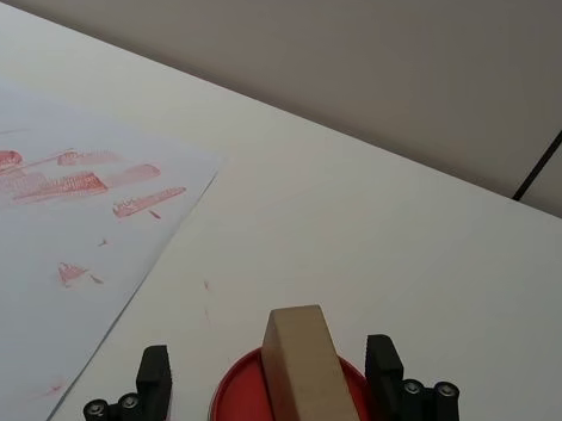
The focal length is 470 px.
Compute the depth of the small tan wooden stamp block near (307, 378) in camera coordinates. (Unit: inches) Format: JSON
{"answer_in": 6.1}

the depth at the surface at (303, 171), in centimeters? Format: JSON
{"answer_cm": 30.4}

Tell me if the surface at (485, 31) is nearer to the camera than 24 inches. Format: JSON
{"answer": true}

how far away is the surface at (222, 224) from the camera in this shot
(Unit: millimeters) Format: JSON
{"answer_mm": 258}

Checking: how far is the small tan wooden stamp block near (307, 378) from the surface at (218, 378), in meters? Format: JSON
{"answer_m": 0.061}

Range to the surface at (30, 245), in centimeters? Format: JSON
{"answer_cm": 22.1}

